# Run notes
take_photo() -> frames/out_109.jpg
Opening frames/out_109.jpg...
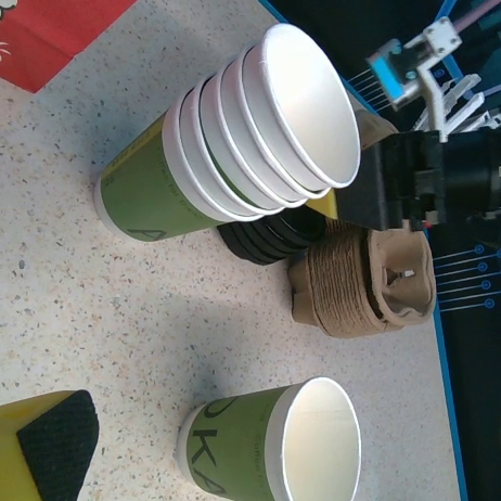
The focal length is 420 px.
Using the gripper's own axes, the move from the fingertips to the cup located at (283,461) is 8 mm to the left, 132 mm down and 88 mm forward.
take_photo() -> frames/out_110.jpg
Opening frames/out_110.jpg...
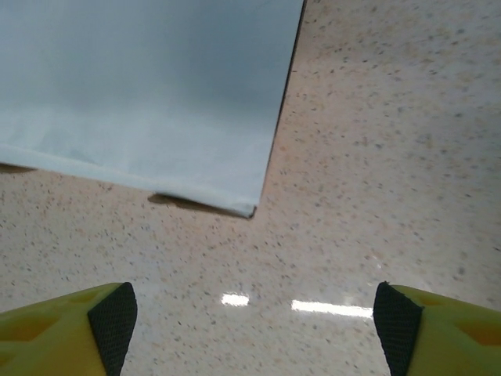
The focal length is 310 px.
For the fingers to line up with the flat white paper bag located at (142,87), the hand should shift 59 mm to the left.
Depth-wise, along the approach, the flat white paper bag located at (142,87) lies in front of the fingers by 95 mm.
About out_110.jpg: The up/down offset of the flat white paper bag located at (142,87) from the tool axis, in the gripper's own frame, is 48 mm up.
